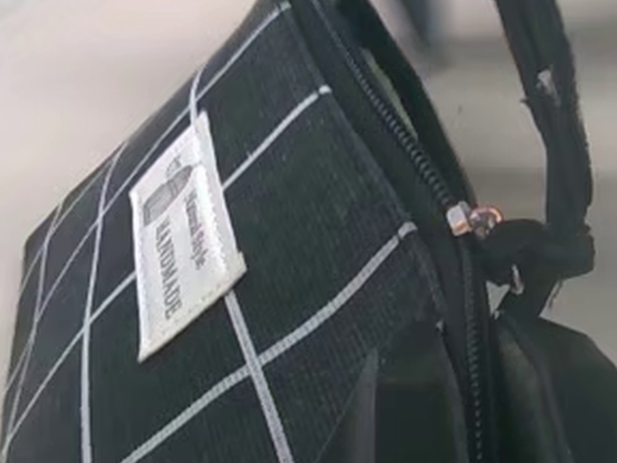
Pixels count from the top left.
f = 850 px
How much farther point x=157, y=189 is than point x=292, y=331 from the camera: 7 cm.
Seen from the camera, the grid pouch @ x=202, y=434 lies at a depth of 14 cm.
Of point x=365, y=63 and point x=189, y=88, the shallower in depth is point x=365, y=63.
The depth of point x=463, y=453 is 7 cm.
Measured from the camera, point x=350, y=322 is 12 cm away.
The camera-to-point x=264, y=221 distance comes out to 16 cm.
